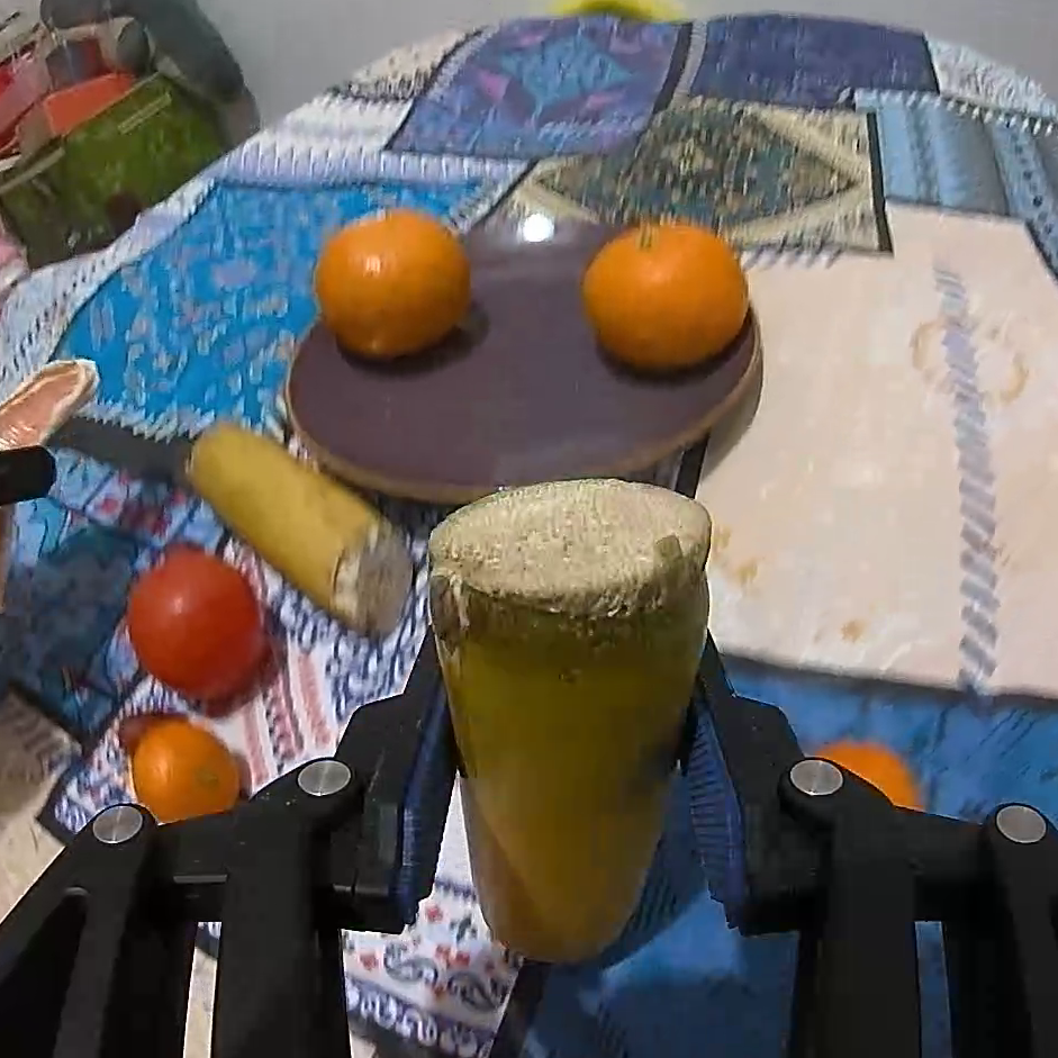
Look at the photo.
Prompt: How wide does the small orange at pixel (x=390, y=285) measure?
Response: ~7 cm

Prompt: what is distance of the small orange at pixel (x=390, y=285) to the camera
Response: ~26 cm

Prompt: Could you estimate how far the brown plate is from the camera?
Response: ~27 cm

